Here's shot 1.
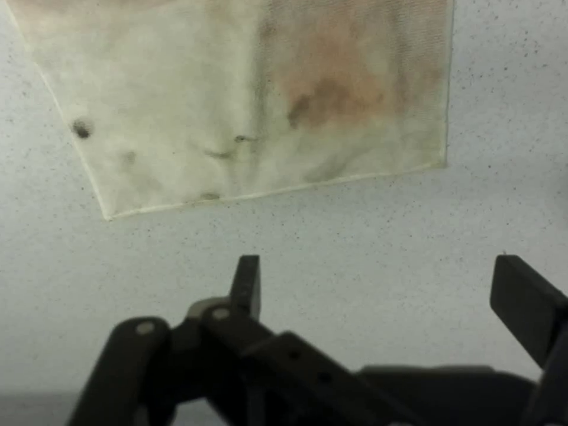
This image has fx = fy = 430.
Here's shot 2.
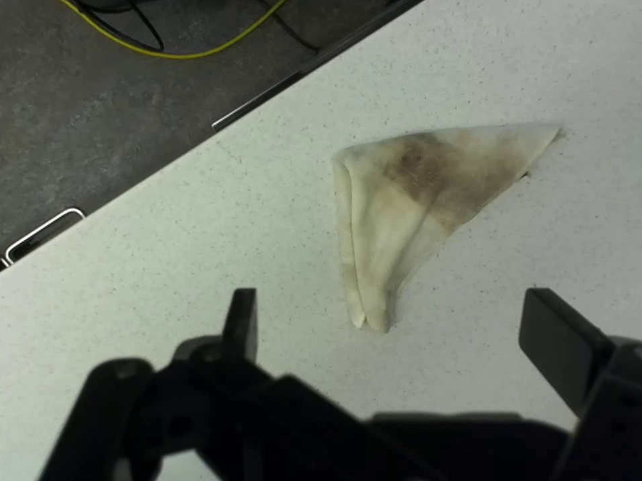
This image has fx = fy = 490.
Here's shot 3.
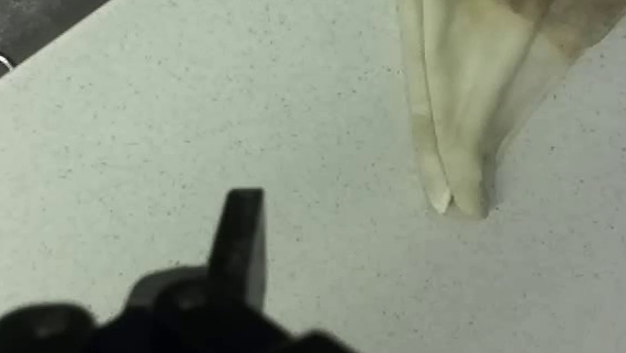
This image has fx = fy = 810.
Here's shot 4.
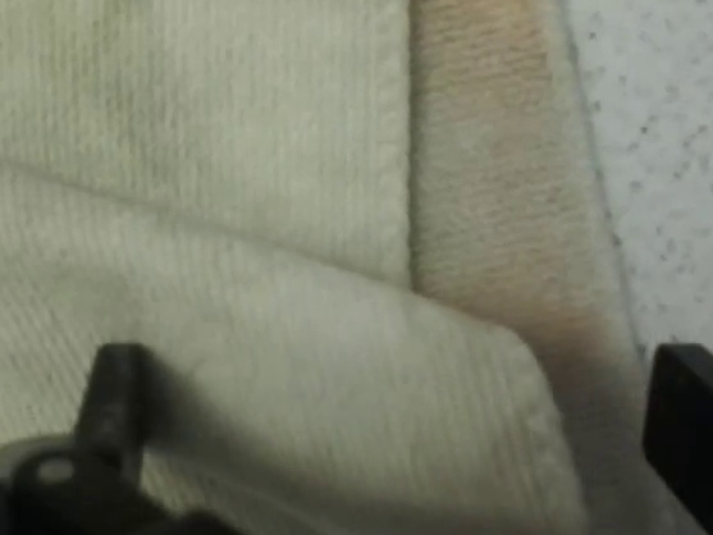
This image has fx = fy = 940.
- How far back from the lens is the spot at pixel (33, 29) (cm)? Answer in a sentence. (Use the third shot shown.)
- That's 140.4 centimeters.
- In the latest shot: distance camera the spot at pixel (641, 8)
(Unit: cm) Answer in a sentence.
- I'd say 17.5 centimeters.
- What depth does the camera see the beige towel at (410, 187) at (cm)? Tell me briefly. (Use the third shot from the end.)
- Close to 46.5 centimeters.
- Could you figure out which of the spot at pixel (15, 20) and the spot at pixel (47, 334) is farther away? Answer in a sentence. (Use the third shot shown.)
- The more distant is the spot at pixel (15, 20).
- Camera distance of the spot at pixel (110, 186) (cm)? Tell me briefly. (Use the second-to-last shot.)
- Roughly 53.9 centimeters from the viewpoint.
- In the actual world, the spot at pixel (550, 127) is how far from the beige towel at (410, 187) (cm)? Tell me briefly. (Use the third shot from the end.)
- About 14.7 centimeters, straight-line.
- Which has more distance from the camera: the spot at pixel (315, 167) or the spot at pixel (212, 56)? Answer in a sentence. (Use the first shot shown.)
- I'd go with the spot at pixel (315, 167).
